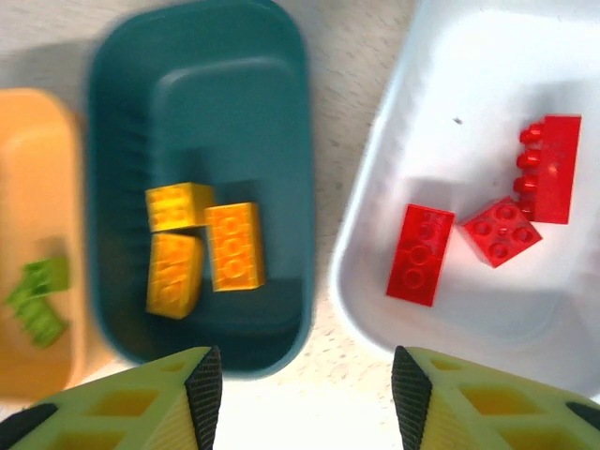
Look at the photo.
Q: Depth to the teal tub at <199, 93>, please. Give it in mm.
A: Approx. 303 millimetres
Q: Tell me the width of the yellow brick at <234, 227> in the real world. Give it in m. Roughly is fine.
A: Approx. 0.04 metres
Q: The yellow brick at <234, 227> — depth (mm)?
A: Approx. 276 millimetres
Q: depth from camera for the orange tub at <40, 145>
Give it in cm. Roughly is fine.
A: Approx. 34 centimetres
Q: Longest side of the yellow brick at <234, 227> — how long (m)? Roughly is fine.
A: Approx. 0.06 metres
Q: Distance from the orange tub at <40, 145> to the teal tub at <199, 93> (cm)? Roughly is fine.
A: Approx. 17 centimetres
